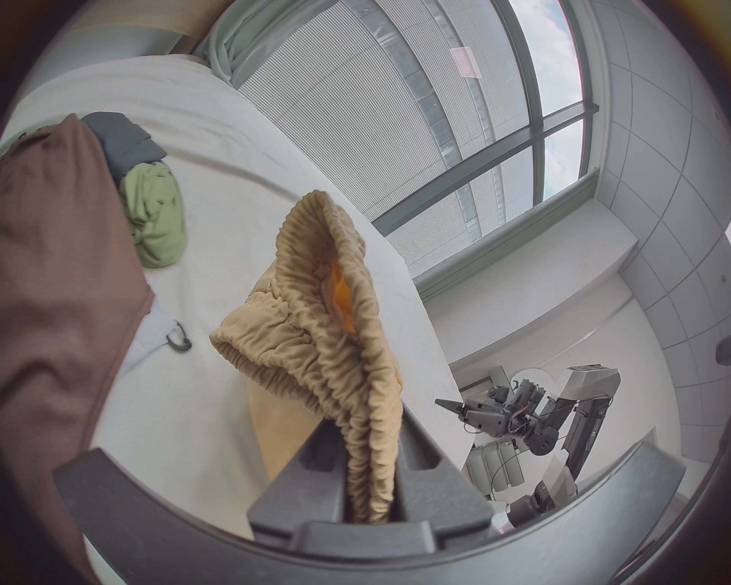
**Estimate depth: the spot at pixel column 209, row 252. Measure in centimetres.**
It's roughly 22.0cm from the lens.

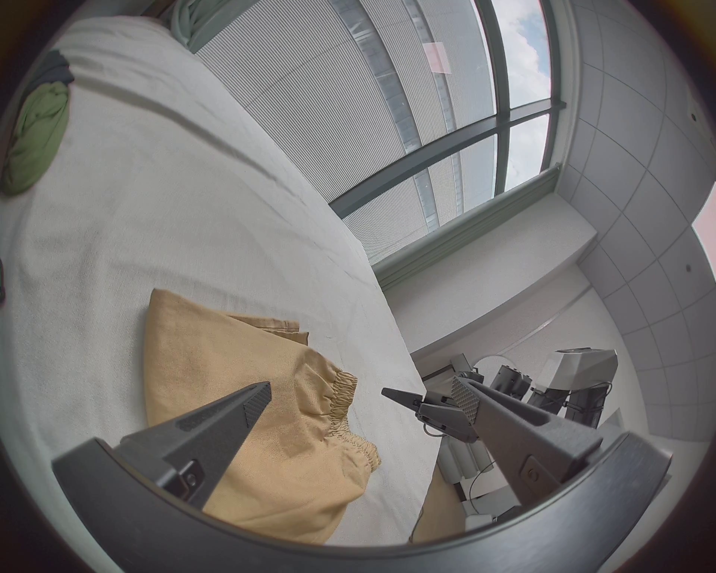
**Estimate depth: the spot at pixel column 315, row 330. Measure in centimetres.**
It's roughly 34.6cm from the lens.

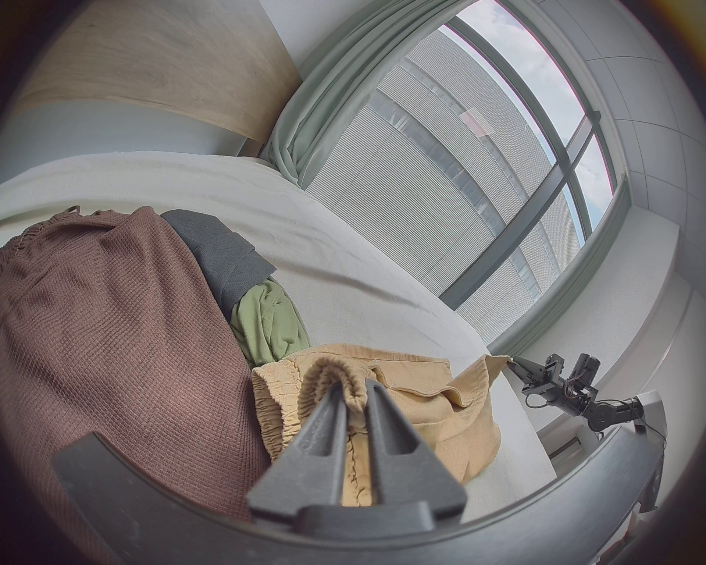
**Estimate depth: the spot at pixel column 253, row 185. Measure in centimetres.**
It's roughly 49.1cm from the lens.

